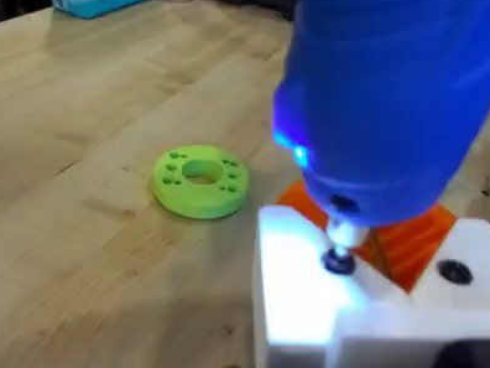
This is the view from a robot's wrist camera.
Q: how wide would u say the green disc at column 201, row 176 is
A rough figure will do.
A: Approximately 9cm.
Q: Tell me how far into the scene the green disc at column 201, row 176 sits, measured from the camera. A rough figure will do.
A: It's 44cm away.
